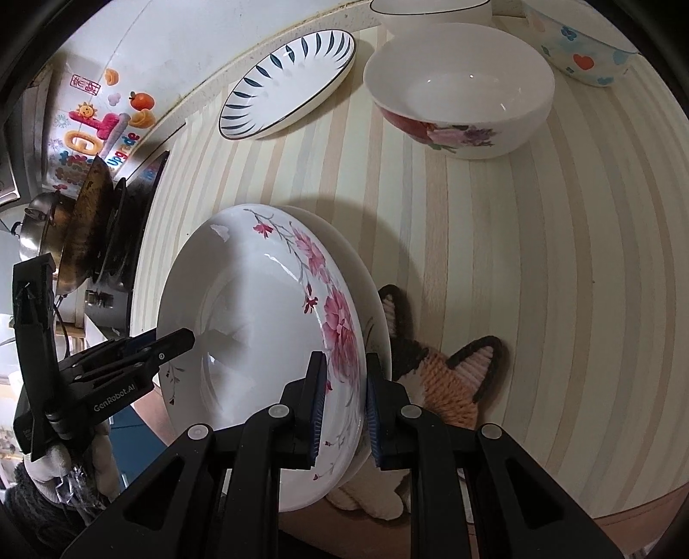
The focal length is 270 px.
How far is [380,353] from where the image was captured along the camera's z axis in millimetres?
114

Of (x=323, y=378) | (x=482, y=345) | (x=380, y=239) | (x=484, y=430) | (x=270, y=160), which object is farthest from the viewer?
(x=270, y=160)

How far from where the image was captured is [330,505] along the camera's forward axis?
5.95 inches

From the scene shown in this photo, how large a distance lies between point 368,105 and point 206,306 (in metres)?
0.205

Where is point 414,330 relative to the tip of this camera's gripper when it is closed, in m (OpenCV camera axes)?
(0.038, -0.016, 0.016)

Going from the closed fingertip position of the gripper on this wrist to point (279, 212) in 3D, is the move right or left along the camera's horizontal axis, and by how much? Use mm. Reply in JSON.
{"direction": "left", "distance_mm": 34}

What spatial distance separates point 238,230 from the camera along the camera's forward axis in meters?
0.159

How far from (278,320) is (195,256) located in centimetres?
8.1

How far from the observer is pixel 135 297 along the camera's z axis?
0.330 m

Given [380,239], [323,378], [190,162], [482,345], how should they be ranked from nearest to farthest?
[323,378]
[482,345]
[380,239]
[190,162]

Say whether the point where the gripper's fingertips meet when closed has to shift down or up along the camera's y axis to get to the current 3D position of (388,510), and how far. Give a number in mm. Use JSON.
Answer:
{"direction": "down", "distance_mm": 108}

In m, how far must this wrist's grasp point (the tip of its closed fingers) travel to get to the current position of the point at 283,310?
0.055

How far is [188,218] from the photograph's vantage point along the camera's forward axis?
0.267 metres

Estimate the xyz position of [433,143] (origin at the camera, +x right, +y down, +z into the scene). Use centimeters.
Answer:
(4.5, -7.6, 11.4)

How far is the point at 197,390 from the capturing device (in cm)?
18.2

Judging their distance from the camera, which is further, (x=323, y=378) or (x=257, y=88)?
(x=257, y=88)

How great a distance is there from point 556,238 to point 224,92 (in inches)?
17.34

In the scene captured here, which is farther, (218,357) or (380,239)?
(218,357)

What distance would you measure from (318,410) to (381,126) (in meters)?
0.188

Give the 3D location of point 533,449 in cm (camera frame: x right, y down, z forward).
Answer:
(10.7, 8.9, 10.3)

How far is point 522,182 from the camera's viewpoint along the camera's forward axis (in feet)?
0.403

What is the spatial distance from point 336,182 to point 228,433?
16.7cm

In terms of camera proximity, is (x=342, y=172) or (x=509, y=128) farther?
(x=342, y=172)

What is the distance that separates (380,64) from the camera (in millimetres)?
126

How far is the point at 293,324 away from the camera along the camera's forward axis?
155 millimetres

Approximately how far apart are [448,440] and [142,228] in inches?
19.26

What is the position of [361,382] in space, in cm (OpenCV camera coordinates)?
(0.7, 3.6, 10.3)
